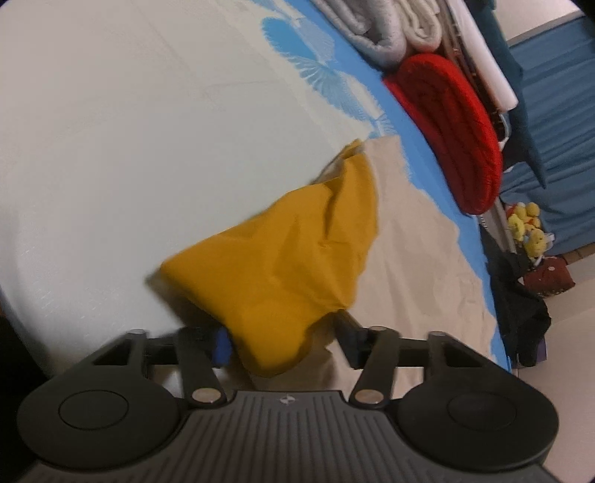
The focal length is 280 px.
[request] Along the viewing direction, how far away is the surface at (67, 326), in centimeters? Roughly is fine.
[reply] Estimated at 11 cm.
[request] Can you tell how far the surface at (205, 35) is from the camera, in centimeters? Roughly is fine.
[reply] The depth is 26 cm.
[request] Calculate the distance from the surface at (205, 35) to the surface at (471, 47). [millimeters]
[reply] Close to 890 mm.
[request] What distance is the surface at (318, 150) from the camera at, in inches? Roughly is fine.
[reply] 13 in from the camera.
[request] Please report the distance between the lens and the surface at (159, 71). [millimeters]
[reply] It's about 198 mm away.
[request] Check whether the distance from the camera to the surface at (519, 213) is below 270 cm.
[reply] yes
